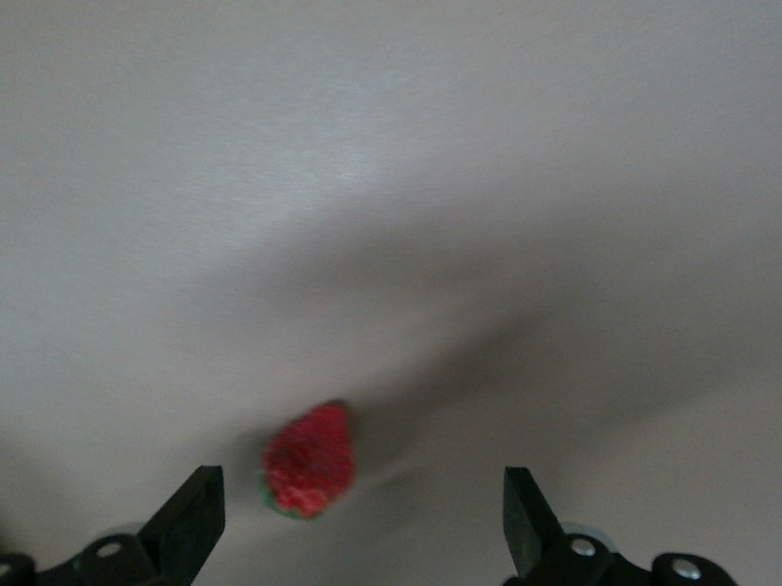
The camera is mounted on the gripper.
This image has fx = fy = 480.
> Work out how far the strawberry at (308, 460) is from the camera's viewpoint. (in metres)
0.155 metres.
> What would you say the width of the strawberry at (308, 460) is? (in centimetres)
3.1 centimetres.
